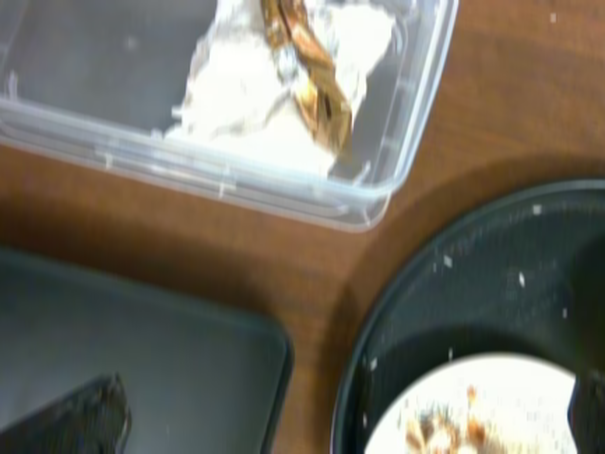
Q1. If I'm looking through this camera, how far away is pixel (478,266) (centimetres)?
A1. 30.7

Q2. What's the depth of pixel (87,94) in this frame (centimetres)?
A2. 35.4

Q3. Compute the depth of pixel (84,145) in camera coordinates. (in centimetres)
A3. 34.6

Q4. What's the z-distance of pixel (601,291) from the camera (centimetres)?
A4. 29.6

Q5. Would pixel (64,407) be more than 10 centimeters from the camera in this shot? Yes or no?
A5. No

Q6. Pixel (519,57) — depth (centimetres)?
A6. 33.3

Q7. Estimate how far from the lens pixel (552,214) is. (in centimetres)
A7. 30.7

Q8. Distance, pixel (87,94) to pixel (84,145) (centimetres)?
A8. 4.0

